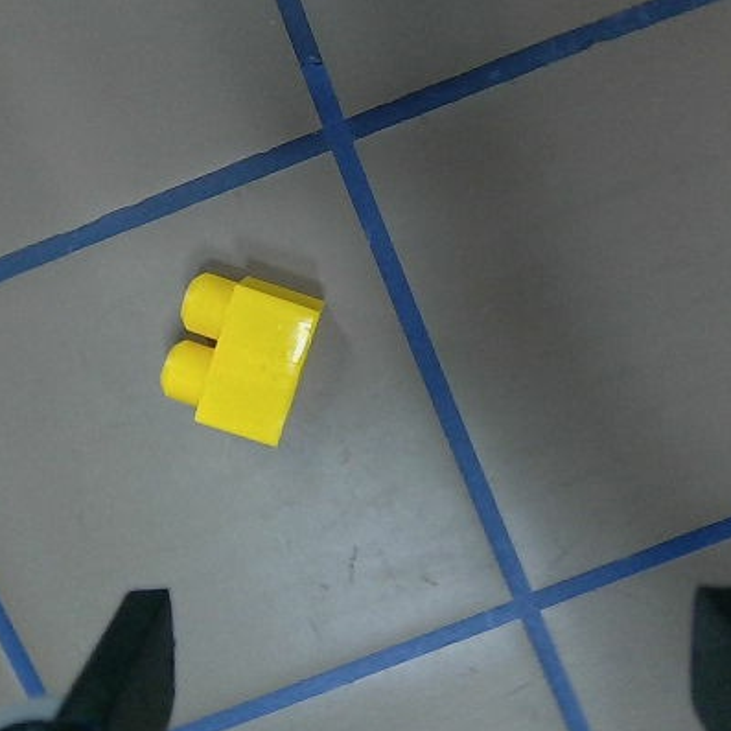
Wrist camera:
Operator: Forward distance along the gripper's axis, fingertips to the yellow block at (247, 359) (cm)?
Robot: 20.3 centimetres
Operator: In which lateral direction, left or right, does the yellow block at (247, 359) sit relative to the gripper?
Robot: Left
